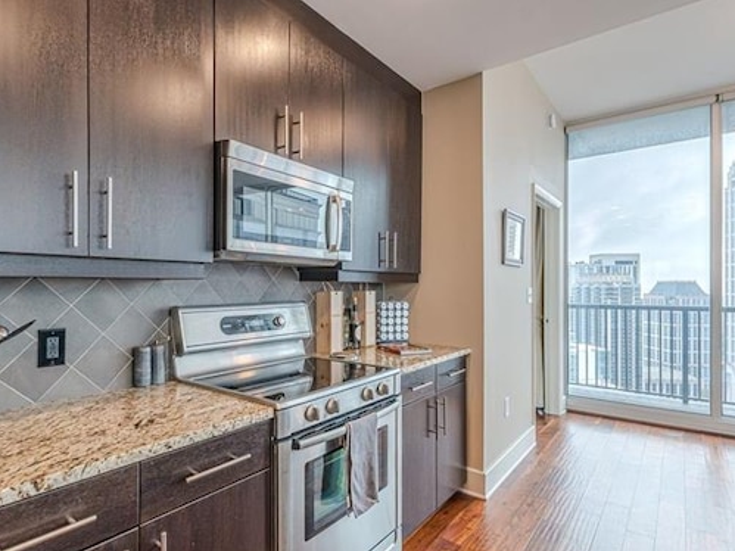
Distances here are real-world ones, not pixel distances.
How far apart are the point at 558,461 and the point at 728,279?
234 centimetres

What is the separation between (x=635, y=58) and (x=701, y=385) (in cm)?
291

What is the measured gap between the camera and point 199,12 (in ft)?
5.24

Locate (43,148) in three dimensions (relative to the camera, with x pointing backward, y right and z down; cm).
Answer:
(-117, -88, -34)

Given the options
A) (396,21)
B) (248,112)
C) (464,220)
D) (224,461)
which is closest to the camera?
(224,461)

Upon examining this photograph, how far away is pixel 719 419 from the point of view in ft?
13.8

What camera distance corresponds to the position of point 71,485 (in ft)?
3.05

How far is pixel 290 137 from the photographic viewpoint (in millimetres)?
1992

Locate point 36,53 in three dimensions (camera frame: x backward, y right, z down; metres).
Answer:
(-1.16, -0.89, -0.59)

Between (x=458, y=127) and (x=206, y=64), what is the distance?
1.76 metres

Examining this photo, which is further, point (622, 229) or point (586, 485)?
point (622, 229)

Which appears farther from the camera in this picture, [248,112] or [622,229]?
[622,229]

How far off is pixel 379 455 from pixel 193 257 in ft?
3.72

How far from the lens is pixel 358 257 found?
245cm

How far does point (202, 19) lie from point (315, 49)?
68cm

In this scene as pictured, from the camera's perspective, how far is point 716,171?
4309mm

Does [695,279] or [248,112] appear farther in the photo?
[695,279]

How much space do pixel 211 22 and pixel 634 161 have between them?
4375 millimetres

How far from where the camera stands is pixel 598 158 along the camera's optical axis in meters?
4.86

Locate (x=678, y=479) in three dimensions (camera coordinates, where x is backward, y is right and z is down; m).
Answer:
(-3.19, 2.06, 1.37)

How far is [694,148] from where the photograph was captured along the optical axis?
14.6ft

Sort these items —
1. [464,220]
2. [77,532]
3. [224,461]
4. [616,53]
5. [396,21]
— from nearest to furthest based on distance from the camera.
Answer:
[77,532]
[224,461]
[396,21]
[464,220]
[616,53]

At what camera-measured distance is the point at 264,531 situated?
1.41 metres
